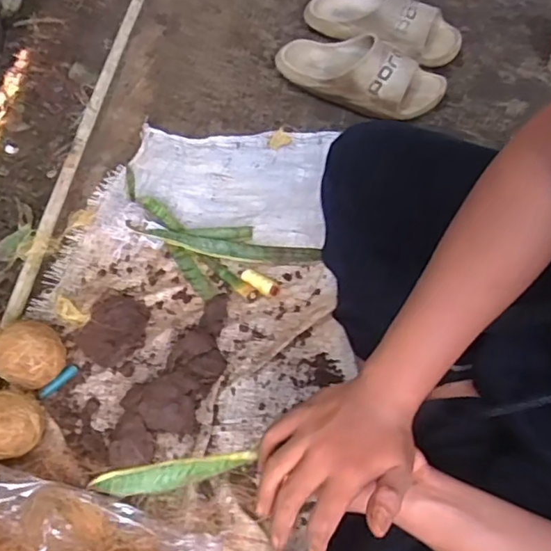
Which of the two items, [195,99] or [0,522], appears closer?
[0,522]

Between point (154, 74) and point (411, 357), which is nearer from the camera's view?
point (411, 357)

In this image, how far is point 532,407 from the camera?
0.480m

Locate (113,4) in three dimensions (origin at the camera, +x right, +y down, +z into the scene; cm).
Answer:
(-33.6, -56.0, 113.5)

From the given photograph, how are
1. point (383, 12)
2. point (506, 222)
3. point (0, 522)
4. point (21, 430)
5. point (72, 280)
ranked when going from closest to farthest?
point (506, 222), point (0, 522), point (21, 430), point (72, 280), point (383, 12)

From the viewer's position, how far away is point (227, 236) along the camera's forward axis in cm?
82.5

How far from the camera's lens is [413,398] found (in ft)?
1.486

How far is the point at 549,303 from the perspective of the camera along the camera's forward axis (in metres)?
0.480

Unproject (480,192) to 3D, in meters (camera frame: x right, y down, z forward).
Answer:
(0.153, -0.062, 0.423)

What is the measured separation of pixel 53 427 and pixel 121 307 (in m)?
0.177

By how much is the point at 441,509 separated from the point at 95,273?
576 millimetres

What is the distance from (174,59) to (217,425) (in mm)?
712

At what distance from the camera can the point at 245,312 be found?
2.538ft

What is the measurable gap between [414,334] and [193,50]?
0.834 meters

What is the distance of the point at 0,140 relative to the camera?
0.936 metres

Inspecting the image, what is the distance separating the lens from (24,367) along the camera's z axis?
0.675 metres

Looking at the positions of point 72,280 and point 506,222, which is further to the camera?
point 72,280

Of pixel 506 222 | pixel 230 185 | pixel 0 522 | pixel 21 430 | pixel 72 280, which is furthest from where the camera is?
pixel 230 185

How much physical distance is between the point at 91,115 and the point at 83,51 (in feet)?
0.571

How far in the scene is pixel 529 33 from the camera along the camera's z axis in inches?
43.68

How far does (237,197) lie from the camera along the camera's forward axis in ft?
2.905

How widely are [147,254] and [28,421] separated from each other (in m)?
0.292

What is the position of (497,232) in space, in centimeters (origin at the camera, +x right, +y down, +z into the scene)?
(16.5, -3.2, 42.2)
